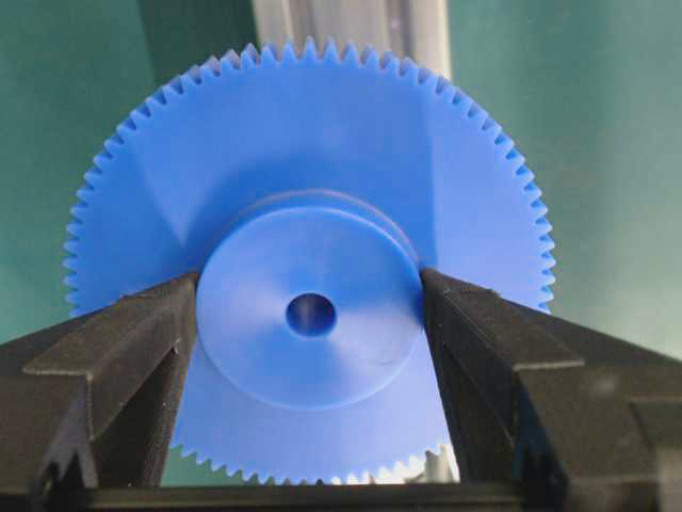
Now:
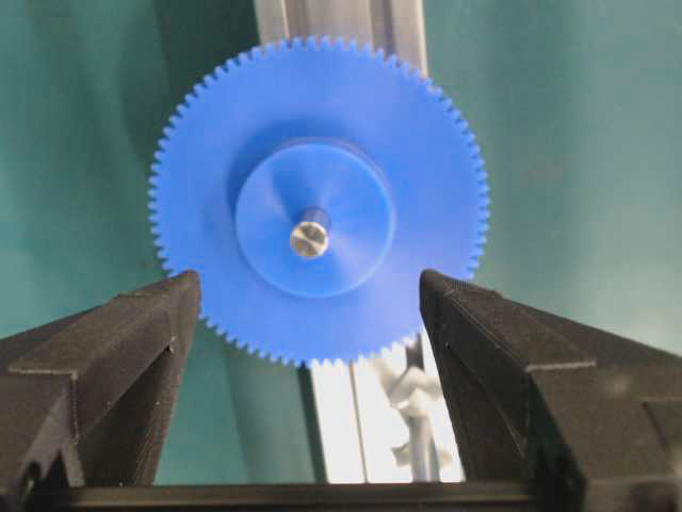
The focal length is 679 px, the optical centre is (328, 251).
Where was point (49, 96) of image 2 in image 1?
[19, 97]
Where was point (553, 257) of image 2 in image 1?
[584, 277]
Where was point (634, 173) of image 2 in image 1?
[678, 187]
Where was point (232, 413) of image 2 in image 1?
hidden
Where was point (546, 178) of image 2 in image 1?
[580, 192]
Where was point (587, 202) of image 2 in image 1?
[625, 218]
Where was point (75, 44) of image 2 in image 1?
[46, 38]
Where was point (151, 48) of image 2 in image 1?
[135, 43]
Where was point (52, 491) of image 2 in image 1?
on the gripper
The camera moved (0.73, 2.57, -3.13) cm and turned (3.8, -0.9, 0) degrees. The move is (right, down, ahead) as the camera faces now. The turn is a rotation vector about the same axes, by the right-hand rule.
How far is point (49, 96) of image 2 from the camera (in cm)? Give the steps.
Same point in image 1: (19, 97)
Lens distortion: small
Without the rotation = (19, 97) rotated by (-3.8, 0.9, 0) degrees = (36, 145)
Shift in y = 145 - 96 = 49 px
Pixels from centre = 145 - 251 = -106 px
Depth = (focal length · move down - pixels from centre · move ahead) / shift = (679 · 2.57 - (-106) · (-3.13)) / 49 = (1745.03 - 331.78) / 49 = 1413.25 / 49 = 28.8 cm
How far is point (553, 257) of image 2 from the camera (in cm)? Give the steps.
Same point in image 1: (584, 277)
Lens distortion: small
Without the rotation = (584, 277) rotated by (-3.8, 0.9, 0) degrees = (598, 323)
Shift in y = 323 - 257 = 66 px
Pixels from centre = 323 - 251 = 72 px
Depth = (focal length · move down - pixels from centre · move ahead) / shift = (679 · 2.57 - 72 · (-3.13)) / 66 = (1745.03 - (-225.36)) / 66 = 1970.39 / 66 = 29.9 cm
